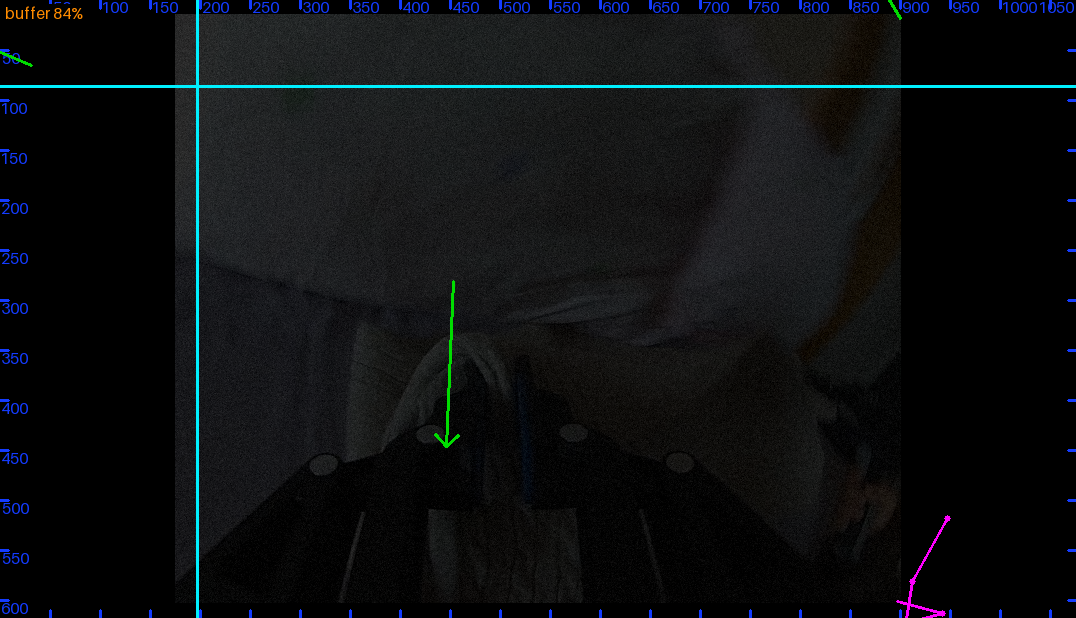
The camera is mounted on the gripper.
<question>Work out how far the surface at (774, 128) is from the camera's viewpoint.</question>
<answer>The camera is 313 mm from the surface at (774, 128).</answer>
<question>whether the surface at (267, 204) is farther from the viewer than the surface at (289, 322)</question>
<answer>no</answer>
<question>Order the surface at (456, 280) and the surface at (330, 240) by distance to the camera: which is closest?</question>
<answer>The surface at (330, 240), it seems.</answer>
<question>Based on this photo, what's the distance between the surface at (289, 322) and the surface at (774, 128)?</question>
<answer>I get 532 mm.</answer>
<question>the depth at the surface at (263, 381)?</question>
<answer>155 mm.</answer>
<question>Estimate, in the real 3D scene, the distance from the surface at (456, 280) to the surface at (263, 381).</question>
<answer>They're about 150 mm apart.</answer>
